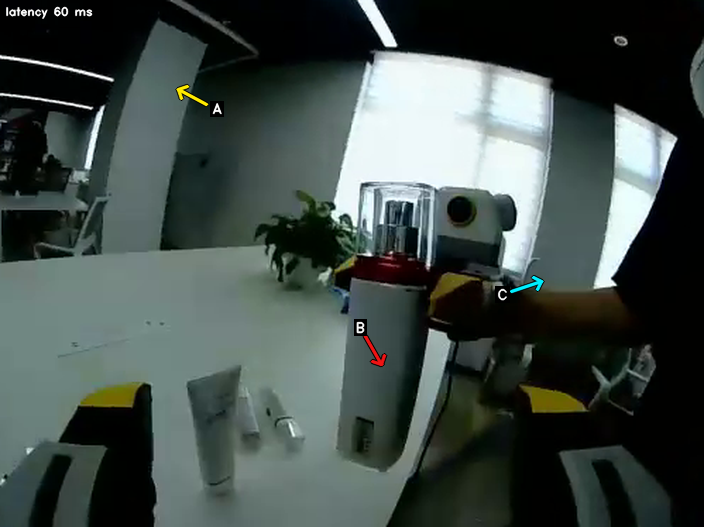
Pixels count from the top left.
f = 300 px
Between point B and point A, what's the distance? 336.1 cm.
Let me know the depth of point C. 208.5 cm.
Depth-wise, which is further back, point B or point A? Point A.
